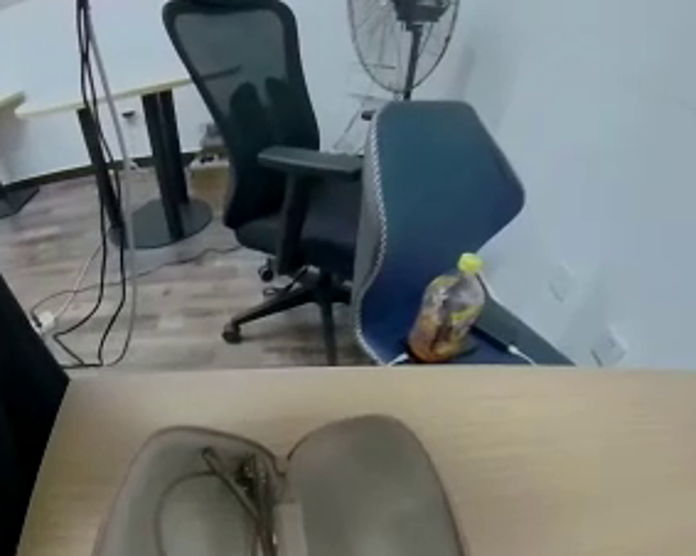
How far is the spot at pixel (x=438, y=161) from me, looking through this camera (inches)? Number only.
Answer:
27.6
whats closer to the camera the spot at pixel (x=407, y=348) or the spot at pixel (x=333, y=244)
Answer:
spot at pixel (x=407, y=348)
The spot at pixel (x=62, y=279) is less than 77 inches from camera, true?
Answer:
yes
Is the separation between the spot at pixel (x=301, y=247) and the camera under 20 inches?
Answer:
no
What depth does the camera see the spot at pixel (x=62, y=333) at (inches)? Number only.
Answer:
47.3
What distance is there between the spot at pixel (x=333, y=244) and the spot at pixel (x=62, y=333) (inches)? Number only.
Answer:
44.5
